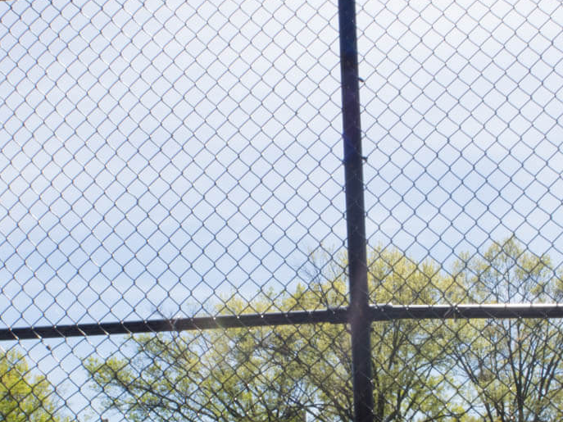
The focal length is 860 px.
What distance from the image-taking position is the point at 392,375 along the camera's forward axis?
17241 millimetres

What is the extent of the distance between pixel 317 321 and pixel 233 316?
0.27 meters

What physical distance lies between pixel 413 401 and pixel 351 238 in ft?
41.3

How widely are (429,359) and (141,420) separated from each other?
1287 cm

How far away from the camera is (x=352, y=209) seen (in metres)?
2.73

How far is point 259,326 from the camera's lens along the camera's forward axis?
2.79m

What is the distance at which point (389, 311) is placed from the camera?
2.67 metres

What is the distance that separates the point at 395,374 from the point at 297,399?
5.31 m

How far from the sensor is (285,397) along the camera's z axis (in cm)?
2223

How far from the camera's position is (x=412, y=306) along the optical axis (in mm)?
2626

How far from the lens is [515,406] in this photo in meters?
19.7

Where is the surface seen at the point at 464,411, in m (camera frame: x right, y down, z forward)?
(1.02, 1.12, 4.65)

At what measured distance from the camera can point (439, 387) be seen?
25536 mm

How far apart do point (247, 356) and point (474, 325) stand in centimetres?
493

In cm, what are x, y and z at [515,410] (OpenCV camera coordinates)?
(542, 460, 1929)

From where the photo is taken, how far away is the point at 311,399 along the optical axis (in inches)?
883

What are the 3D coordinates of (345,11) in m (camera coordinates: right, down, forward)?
(0.22, -0.66, 2.98)
